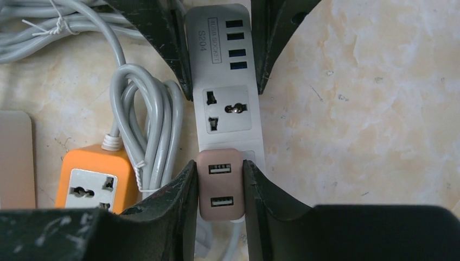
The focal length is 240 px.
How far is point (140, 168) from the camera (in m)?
0.169
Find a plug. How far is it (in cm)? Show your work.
Location: (98, 178)
Endpoints: (61, 174), (135, 181)
Span in pixels = √((135 - 61)² + (181 - 174)²) = 74 px
Physical span ≈ 5.3 cm
Distance from the camera = focal length × physical span / span in pixels = 240 × 5.3 / 74 = 17.2 cm
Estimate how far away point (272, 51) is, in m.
0.140
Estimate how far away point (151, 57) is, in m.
0.200
